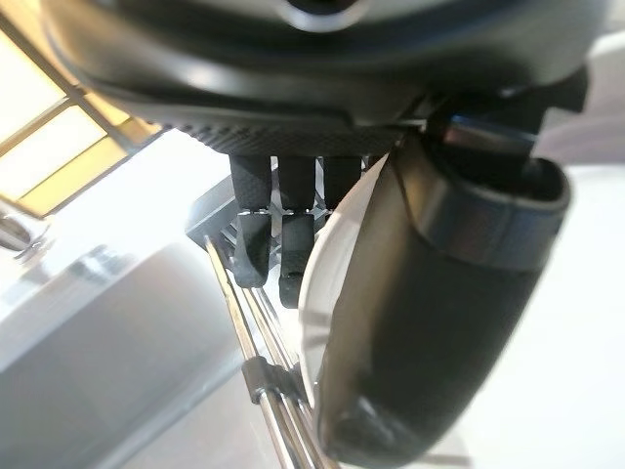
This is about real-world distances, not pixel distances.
How much distance lies between point <423, 347> and point <588, 145>, point to point? Tell me briefly. Somewhere around 13.5 centimetres.
What's the depth to point <313, 301>? Tell me briefly. 10.8 centimetres from the camera.
Seen from the camera, which is farther off, point <423, 347> or point <592, 127>? Answer in a sentence. Point <592, 127> is more distant.
Please tell me the depth of point <422, 406> as seen from the camera. Tell me briefly. 6.8 centimetres from the camera.
what depth is point <583, 242> at
Tell me briefly. 12.4 centimetres or so.
Does point <398, 380> or point <588, 145> sit farther from the camera? Answer in a sentence. Point <588, 145> is deeper.
